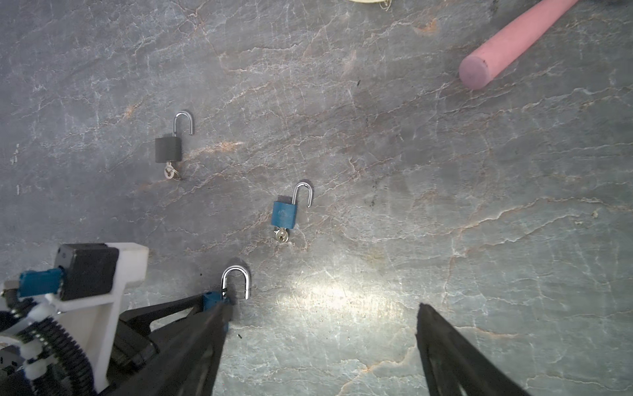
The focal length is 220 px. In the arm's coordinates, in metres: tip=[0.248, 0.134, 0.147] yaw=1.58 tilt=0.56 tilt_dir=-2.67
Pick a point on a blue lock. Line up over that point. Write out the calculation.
Blue lock: at (284, 214)
Where the gripper would land: (354, 247)
Gap right in the image: about -0.072 m
Gap up in the image: about 0.032 m
Image right, in the arm's axes = (cos(yaw), sin(yaw)) = (cos(1.58), sin(1.58)) = (-0.009, 1.000)
Image up, in the arm's axes = (-sin(yaw), cos(yaw)) = (-1.000, -0.009)
Move = gap right * image right + gap up * image up = -0.072 * (-0.009, 1.000) + 0.032 * (-1.000, -0.009) = (-0.031, -0.072) m
Goal = tip + move = (0.248, 0.134) + (-0.031, -0.072) = (0.217, 0.062) m
Distance to move = sqrt((-0.031)^2 + (-0.072)^2) = 0.078 m
Lined up before the move (within 0.02 m)? 0.078 >= 0.02, so no
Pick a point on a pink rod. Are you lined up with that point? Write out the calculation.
Pink rod: at (513, 37)
Where the gripper would land: (354, 247)
Gap right in the image: about 0.124 m
Gap up in the image: about 0.159 m
Image right, in the arm's axes = (cos(yaw), sin(yaw)) = (cos(1.58), sin(1.58)) = (-0.009, 1.000)
Image up, in the arm's axes = (-sin(yaw), cos(yaw)) = (-1.000, -0.009)
Move = gap right * image right + gap up * image up = 0.124 * (-0.009, 1.000) + 0.159 * (-1.000, -0.009) = (-0.160, 0.123) m
Goal = tip + move = (0.248, 0.134) + (-0.160, 0.123) = (0.088, 0.257) m
Distance to move = sqrt((-0.160)^2 + 0.123^2) = 0.202 m
Lined up (within 0.02 m)? 0.202 >= 0.02, so no
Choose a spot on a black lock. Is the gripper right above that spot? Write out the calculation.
Black lock: at (167, 148)
Where the gripper would land: (354, 247)
Gap right in the image: about -0.229 m
Gap up in the image: about 0.106 m
Image right, in the arm's axes = (cos(yaw), sin(yaw)) = (cos(1.58), sin(1.58)) = (-0.009, 1.000)
Image up, in the arm's axes = (-sin(yaw), cos(yaw)) = (-1.000, -0.009)
Move = gap right * image right + gap up * image up = -0.229 * (-0.009, 1.000) + 0.106 * (-1.000, -0.009) = (-0.104, -0.230) m
Goal = tip + move = (0.248, 0.134) + (-0.104, -0.230) = (0.144, -0.096) m
Distance to move = sqrt((-0.104)^2 + (-0.230)^2) = 0.252 m
Lined up (within 0.02 m)? 0.252 >= 0.02, so no
